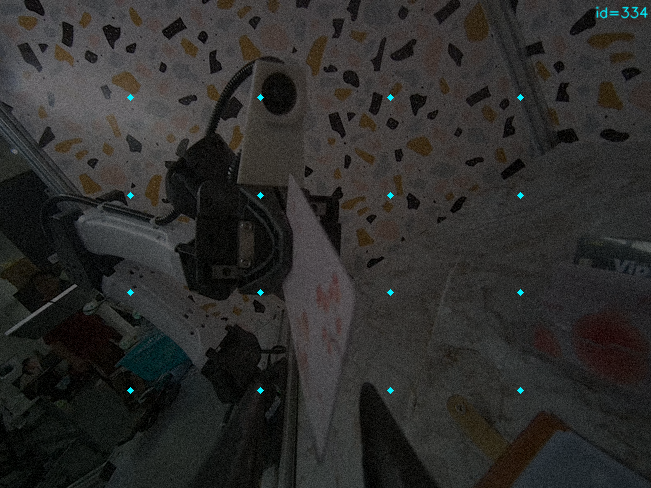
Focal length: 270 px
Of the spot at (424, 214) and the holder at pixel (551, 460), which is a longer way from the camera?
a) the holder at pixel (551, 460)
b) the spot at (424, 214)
b) the spot at (424, 214)
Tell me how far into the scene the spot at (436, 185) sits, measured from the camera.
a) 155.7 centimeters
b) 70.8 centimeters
b) 70.8 centimeters
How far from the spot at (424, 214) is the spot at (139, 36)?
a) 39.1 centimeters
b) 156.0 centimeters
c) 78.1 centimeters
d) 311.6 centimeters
c) 78.1 centimeters
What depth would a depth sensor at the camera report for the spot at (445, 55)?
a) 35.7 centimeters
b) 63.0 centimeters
b) 63.0 centimeters
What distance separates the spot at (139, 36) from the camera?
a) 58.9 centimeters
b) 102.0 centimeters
a) 58.9 centimeters
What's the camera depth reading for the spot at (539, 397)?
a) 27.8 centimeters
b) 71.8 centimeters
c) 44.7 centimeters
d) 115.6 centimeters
a) 27.8 centimeters
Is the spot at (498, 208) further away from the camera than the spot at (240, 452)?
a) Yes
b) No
a) Yes
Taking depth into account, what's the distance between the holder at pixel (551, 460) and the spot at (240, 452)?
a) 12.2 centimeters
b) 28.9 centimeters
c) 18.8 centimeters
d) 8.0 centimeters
b) 28.9 centimeters
